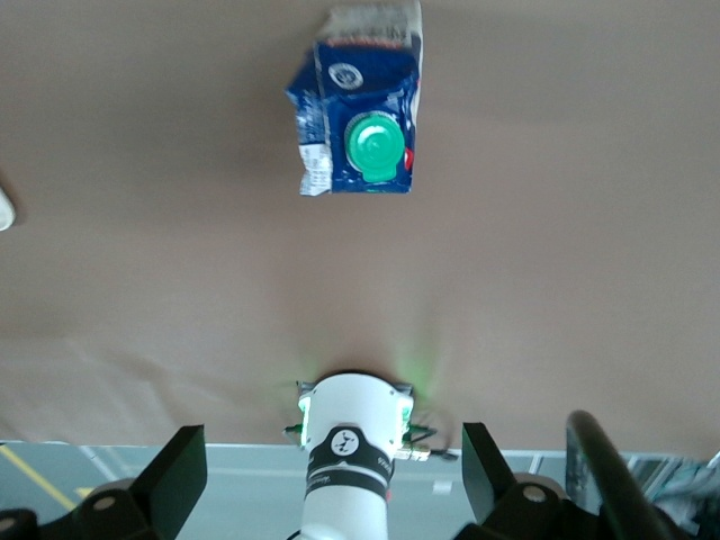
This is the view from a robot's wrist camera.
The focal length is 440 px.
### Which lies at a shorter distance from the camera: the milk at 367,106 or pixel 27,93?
milk at 367,106

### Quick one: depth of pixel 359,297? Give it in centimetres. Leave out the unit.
58.4

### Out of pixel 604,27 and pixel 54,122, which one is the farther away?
pixel 54,122

